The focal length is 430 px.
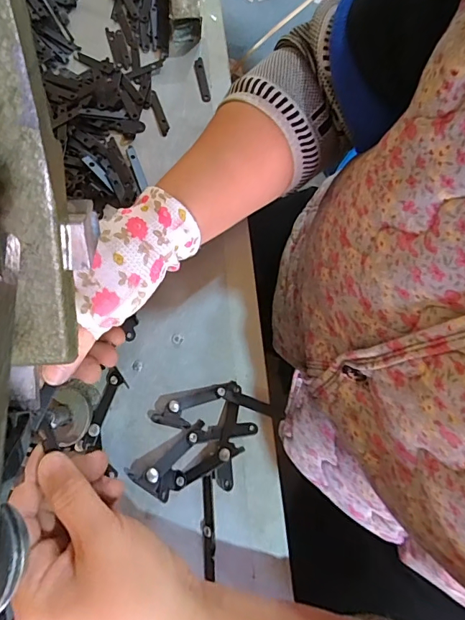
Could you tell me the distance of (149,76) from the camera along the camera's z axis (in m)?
0.391

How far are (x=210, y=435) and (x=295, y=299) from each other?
18.0cm

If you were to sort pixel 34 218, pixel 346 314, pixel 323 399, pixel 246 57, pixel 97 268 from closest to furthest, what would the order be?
pixel 34 218, pixel 97 268, pixel 346 314, pixel 323 399, pixel 246 57

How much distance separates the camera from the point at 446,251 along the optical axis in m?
0.231

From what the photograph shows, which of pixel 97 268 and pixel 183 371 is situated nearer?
pixel 97 268

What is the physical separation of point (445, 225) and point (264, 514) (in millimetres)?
230

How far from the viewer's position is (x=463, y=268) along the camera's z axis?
9.01 inches

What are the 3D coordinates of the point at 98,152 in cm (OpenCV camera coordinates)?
(-12.3, -14.4, 36.5)

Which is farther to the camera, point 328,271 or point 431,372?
point 328,271

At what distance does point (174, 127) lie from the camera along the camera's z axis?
15.19 inches

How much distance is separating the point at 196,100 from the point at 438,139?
257 millimetres

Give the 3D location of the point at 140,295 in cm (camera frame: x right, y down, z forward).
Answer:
(-5.5, -0.9, 25.5)

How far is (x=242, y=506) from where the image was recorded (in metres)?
0.339

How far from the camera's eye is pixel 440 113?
20.8cm

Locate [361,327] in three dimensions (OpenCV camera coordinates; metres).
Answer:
(0.081, 0.008, 0.303)

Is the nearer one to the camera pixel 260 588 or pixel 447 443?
pixel 447 443

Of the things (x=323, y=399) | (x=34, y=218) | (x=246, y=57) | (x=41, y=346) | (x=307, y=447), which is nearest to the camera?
(x=34, y=218)

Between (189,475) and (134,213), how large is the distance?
0.191 metres

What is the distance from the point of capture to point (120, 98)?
38.0 centimetres

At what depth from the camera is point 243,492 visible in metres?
0.341

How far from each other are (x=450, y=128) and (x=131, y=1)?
0.379 metres

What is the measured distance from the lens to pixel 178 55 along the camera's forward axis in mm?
406

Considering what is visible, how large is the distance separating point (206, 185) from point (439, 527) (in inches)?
9.31
